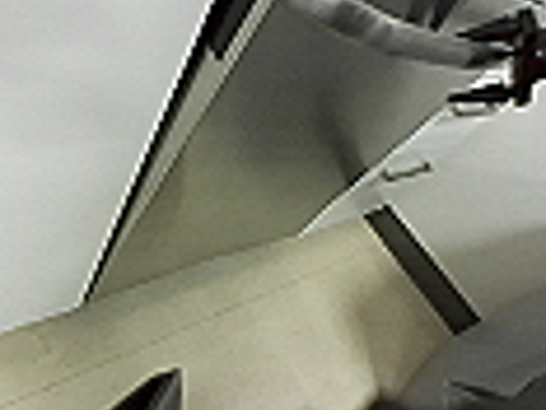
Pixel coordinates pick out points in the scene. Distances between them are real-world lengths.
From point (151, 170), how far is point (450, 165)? I'd say 112.3 cm.
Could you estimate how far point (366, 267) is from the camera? 145.8 cm or so.
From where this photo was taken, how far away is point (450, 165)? It's 139.8 cm away.
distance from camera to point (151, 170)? 53.8 cm from the camera.
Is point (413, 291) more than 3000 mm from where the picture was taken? No
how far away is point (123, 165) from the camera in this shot 49.5 cm.
